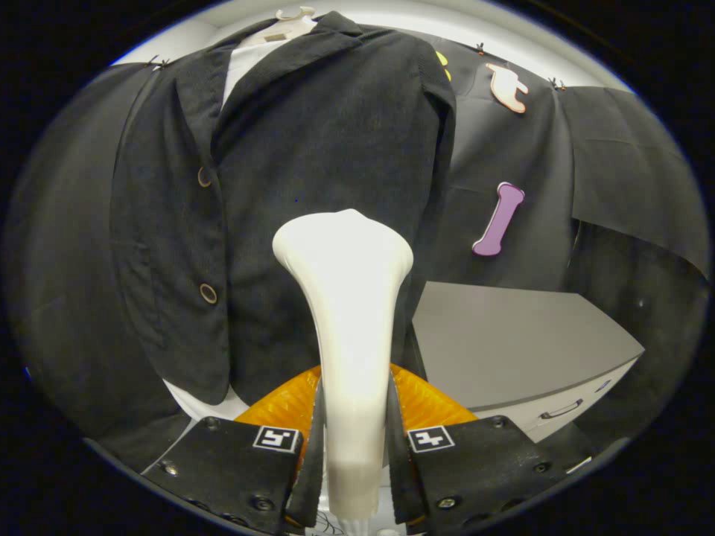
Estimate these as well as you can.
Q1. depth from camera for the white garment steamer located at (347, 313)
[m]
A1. It's 0.121 m away.

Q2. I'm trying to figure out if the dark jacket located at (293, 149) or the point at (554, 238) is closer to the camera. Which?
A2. The dark jacket located at (293, 149) is nearer.

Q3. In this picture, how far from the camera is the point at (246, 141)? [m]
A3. 0.168 m.

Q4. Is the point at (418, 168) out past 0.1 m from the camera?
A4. yes

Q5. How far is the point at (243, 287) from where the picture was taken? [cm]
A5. Somewhere near 19.9 cm.

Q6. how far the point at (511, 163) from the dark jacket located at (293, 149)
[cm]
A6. approx 75.9 cm

